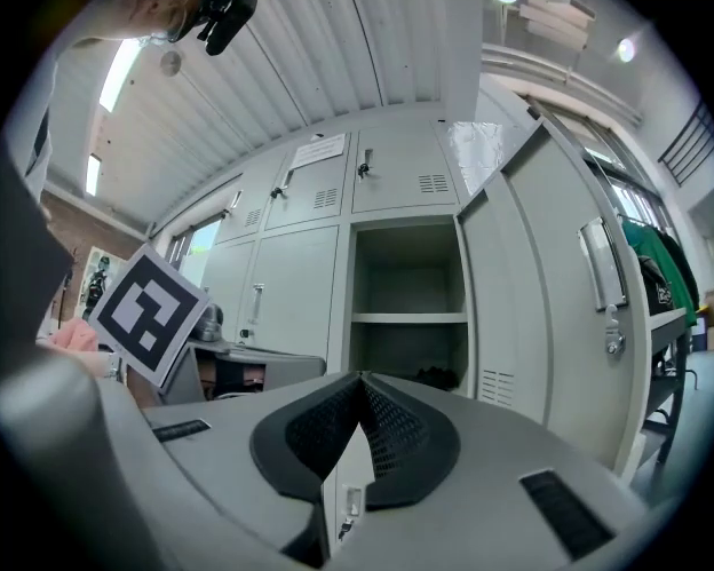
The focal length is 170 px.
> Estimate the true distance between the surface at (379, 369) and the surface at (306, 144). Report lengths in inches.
38.1 in.
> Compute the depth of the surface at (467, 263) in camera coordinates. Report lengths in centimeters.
29.9 cm.
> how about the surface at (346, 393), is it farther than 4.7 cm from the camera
Yes.
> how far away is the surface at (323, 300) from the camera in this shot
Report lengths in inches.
14.3 in.
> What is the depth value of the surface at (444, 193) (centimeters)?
35.2 cm.
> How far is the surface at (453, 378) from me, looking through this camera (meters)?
0.493 m.
